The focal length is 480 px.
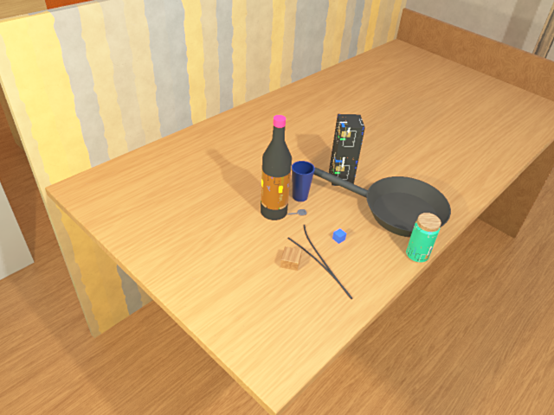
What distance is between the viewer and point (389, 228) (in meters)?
1.285

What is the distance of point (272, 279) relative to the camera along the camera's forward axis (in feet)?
3.807

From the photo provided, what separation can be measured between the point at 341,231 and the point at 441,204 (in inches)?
12.94

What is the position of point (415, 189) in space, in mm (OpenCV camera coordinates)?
(417, -54, 1421)

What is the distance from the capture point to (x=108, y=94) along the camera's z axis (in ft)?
4.482

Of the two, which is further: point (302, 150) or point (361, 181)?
point (302, 150)

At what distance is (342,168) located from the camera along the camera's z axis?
4.599ft

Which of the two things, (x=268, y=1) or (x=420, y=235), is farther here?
(x=268, y=1)

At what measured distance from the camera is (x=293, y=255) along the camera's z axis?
118.2 centimetres

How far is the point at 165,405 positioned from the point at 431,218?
1124mm

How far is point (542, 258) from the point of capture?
2.279m

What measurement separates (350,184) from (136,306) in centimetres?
106.3

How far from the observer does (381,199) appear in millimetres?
1403

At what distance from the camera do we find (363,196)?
53.95 inches

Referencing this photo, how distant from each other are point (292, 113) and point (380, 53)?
0.729 meters

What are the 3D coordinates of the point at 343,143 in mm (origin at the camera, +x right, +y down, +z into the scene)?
(188, -182, 1343)

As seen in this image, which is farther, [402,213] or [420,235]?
[402,213]
